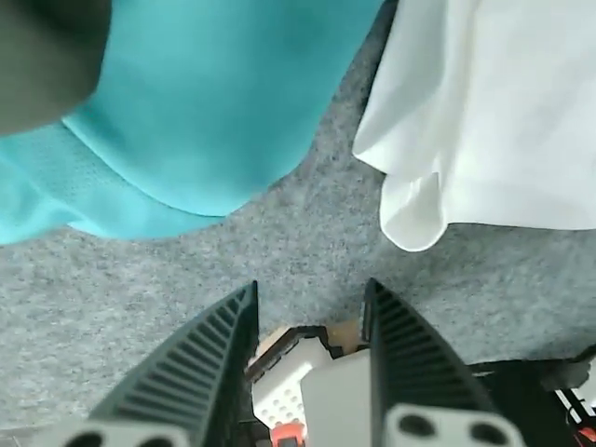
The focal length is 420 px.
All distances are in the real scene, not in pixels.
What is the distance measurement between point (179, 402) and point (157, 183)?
6.2 centimetres

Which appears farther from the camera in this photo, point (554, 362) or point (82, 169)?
point (554, 362)

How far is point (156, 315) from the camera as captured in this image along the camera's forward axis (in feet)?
0.621

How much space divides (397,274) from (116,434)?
14.8cm

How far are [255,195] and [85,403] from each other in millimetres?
168

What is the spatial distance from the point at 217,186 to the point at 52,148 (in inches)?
1.74

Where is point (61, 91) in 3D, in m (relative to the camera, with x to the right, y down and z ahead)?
(-0.046, -0.026, 0.083)

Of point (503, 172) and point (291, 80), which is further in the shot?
point (503, 172)

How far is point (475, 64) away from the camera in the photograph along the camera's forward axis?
131mm

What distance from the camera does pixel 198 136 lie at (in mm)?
120

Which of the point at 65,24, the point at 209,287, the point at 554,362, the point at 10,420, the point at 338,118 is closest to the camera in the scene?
the point at 65,24

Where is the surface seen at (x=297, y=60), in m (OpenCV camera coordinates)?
(0.000, -0.046, 0.118)

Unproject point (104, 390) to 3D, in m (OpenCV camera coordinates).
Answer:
(-0.100, 0.087, 0.221)

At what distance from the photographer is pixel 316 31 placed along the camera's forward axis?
0.374 feet

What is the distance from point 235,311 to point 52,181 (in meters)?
0.060

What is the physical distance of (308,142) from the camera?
0.130 m

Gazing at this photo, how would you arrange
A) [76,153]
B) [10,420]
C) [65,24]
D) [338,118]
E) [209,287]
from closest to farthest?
[65,24]
[76,153]
[338,118]
[209,287]
[10,420]

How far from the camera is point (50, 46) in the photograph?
7.7cm

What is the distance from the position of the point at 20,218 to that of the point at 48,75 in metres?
0.056

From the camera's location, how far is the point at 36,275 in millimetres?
164

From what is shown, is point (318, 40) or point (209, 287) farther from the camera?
point (209, 287)

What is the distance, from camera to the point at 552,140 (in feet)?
0.505

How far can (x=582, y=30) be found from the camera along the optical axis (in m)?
0.132
